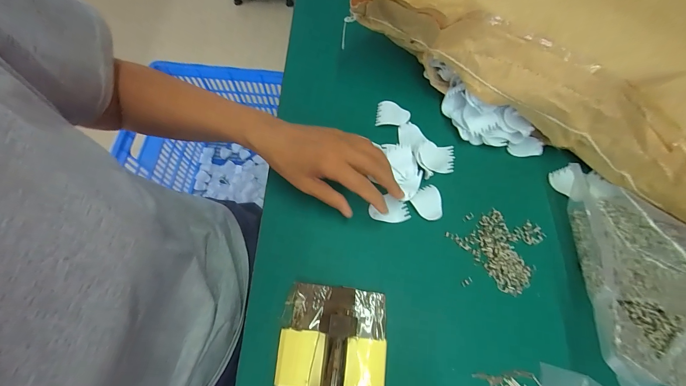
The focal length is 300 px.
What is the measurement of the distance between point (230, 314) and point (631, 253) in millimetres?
484

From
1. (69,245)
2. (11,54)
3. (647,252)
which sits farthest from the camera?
(647,252)

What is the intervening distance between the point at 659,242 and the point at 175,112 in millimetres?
557

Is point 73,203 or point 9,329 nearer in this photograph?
point 9,329

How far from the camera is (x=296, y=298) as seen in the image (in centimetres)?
31.9

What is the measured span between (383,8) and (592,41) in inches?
8.81

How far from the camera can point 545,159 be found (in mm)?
401

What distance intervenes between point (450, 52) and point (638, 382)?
14.79 inches

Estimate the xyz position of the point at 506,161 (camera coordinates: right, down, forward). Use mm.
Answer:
(222, -42, 401)

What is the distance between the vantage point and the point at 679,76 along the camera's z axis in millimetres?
295

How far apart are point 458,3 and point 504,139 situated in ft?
0.59

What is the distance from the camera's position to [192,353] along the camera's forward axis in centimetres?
33.8

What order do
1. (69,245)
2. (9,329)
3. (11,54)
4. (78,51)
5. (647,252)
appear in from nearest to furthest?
(9,329)
(69,245)
(11,54)
(78,51)
(647,252)

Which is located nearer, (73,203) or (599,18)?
(73,203)

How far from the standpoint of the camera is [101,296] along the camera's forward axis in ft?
0.66

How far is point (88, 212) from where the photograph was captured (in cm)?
19.4

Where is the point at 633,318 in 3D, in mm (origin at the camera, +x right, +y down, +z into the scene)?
(308, 134, 313)

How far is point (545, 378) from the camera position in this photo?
11.95 inches

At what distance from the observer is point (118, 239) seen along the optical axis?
207 mm

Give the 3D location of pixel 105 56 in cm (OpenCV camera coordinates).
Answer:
(-24.3, -14.0, 30.2)

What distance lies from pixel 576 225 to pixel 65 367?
19.67 inches

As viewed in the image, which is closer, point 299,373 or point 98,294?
point 98,294

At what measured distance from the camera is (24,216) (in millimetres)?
168
